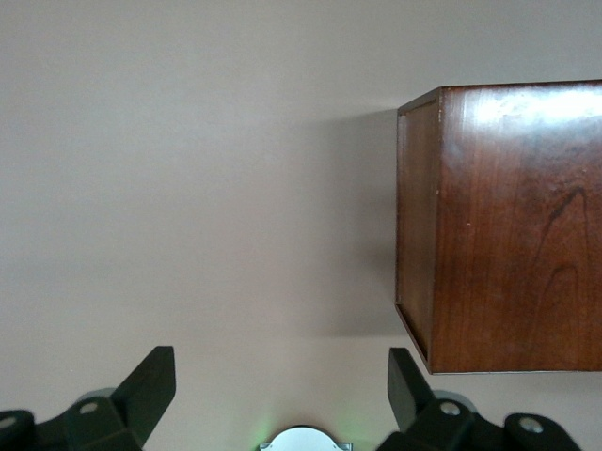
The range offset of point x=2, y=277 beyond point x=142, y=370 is 0.55 metres.
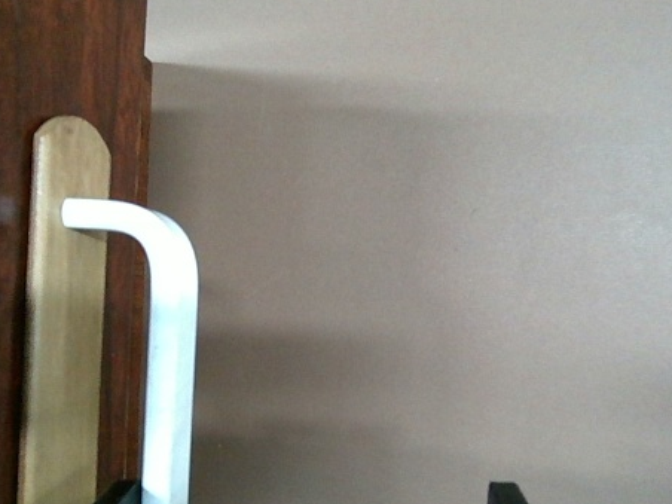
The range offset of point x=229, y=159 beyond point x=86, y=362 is 0.14 metres.
